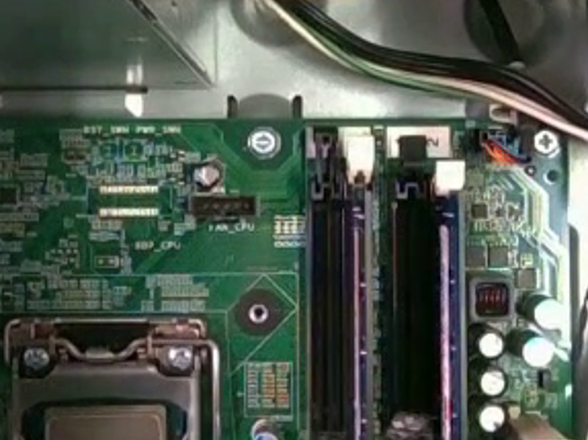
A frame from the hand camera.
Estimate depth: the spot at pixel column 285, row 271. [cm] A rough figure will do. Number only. 21
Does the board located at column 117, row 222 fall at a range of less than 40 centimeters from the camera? Yes
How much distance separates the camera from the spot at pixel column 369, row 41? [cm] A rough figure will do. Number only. 22
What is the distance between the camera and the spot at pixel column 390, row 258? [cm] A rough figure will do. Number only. 20
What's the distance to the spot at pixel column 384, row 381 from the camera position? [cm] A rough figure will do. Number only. 20
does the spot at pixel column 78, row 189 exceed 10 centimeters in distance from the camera Yes
